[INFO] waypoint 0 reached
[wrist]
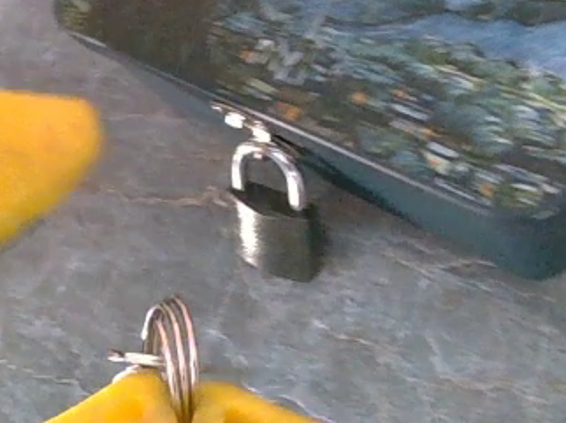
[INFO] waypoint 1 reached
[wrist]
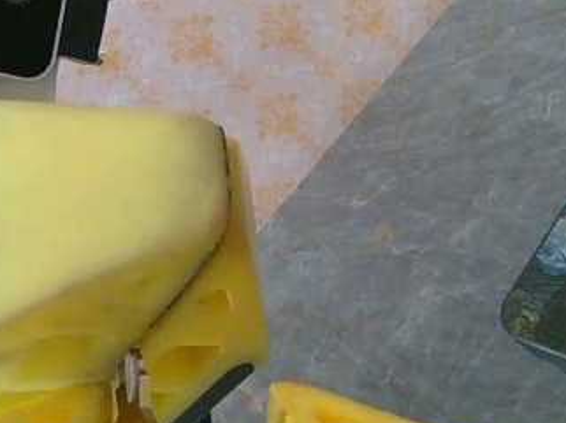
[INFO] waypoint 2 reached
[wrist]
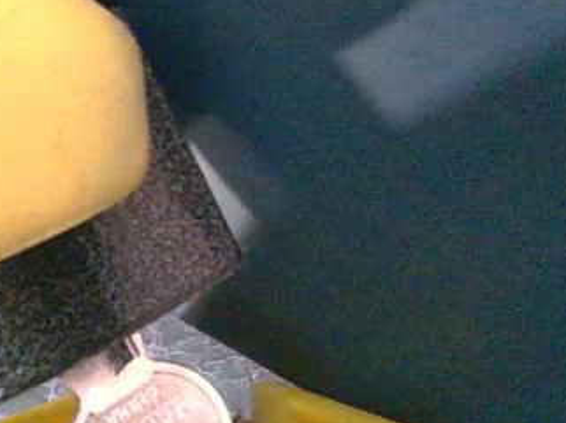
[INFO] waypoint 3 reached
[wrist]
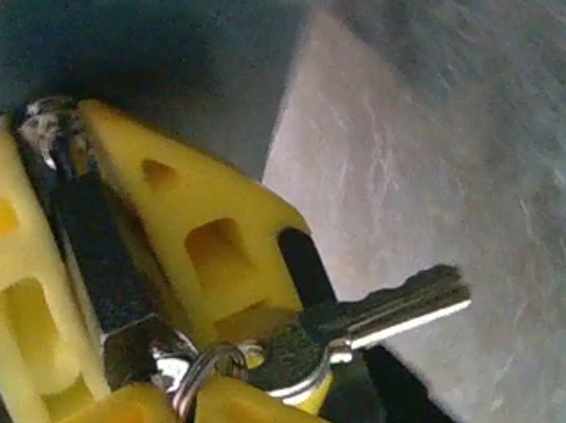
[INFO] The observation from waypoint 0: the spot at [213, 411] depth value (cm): 8.2
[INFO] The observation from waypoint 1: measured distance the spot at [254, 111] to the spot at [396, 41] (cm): 17.3
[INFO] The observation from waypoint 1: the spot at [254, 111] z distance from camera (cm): 71.6
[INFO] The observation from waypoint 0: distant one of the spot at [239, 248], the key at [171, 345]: spot at [239, 248]
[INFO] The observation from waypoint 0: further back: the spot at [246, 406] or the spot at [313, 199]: spot at [313, 199]
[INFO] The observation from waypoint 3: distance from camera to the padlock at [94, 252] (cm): 9.1
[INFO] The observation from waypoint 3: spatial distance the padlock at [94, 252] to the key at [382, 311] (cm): 4.3
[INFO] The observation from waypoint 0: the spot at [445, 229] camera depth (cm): 20.2
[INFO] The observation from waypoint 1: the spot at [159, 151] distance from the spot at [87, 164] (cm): 0.9
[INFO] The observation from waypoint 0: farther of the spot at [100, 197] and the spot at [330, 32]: spot at [100, 197]
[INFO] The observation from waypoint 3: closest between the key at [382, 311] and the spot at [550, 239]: key at [382, 311]
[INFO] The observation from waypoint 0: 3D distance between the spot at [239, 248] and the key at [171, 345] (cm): 16.3
